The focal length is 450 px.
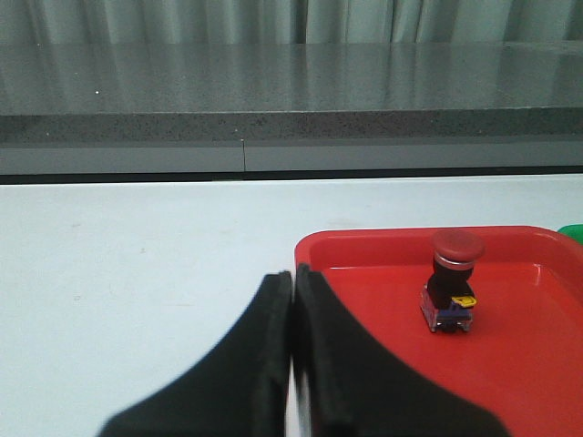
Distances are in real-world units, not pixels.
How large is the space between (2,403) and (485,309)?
370 mm

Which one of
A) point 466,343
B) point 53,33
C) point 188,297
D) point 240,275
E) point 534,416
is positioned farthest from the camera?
point 53,33

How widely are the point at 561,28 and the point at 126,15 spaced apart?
1.071 meters

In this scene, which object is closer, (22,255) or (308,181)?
(22,255)

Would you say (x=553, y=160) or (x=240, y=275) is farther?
(x=553, y=160)

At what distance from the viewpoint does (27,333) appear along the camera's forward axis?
0.359 metres

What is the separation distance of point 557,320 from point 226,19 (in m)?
0.939

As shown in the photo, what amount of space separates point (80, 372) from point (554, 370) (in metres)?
0.339

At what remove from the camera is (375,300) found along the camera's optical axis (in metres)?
0.391

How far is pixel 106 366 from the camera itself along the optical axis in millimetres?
331

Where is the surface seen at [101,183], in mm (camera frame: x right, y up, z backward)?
(-255, 23, -606)

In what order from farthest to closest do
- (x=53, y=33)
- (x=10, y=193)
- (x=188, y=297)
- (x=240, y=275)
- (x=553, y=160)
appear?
(x=53, y=33) → (x=553, y=160) → (x=10, y=193) → (x=240, y=275) → (x=188, y=297)

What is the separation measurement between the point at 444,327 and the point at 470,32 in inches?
39.54

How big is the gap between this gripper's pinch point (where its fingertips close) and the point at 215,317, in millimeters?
276

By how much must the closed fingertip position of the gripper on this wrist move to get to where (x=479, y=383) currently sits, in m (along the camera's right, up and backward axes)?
(0.130, -0.094, -0.197)

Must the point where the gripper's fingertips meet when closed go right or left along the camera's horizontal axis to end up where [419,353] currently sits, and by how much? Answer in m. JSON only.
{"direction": "right", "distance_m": 0.096}

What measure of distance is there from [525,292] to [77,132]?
21.12 inches

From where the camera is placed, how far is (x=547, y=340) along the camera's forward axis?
0.351 metres

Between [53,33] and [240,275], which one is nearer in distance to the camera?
[240,275]

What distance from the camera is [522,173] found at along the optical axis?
0.636m

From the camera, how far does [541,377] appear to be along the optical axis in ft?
1.045

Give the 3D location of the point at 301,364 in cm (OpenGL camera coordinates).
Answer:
(0.2, -3.7, -10.2)

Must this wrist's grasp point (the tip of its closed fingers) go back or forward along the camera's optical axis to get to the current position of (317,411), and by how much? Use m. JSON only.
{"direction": "back", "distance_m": 0.049}

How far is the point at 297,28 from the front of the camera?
1.092 metres

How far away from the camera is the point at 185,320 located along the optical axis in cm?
37.4

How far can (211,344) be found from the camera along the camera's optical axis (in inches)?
13.77

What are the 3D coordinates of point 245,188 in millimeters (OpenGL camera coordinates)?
(-62, 16, -595)
